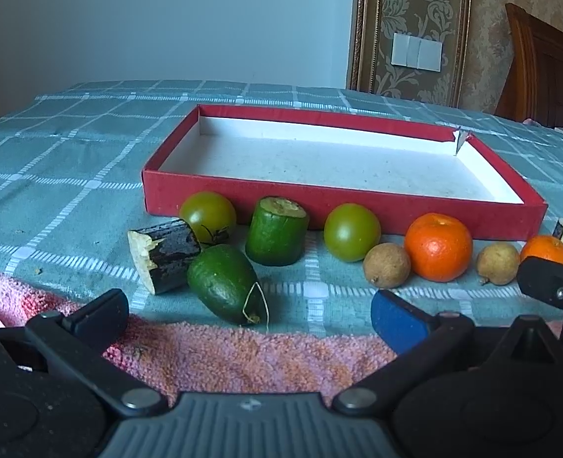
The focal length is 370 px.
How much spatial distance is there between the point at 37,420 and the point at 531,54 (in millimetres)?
1381

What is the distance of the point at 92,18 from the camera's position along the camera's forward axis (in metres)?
0.704

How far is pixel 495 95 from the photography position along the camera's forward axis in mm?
1079

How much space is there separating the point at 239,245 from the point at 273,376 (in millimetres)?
106

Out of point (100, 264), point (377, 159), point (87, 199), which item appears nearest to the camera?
point (100, 264)

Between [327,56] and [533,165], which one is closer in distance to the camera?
[533,165]

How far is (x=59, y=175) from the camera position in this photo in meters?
0.283

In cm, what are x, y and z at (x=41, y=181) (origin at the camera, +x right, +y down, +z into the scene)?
(-20.8, -3.9, 27.1)

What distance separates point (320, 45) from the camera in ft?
2.824

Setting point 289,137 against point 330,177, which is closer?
point 330,177

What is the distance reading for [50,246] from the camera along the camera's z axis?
0.198 meters

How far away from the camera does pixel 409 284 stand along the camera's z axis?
0.203 m

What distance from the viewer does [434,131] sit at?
39.3 centimetres

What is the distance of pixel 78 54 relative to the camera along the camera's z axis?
0.742 meters

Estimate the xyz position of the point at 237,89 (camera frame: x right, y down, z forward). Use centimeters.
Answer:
(-7.6, -24.9, 62.4)

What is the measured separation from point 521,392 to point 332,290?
141 mm

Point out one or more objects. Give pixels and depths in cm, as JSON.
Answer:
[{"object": "pink towel", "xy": [236, 355], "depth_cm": 13.4}, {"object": "cucumber stub", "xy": [277, 231], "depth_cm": 20.3}, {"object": "empty red box", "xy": [327, 157], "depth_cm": 35.4}, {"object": "green tomato", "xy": [208, 211], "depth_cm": 20.7}, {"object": "brown longan", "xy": [387, 266], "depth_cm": 19.2}]

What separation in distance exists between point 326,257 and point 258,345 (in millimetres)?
96
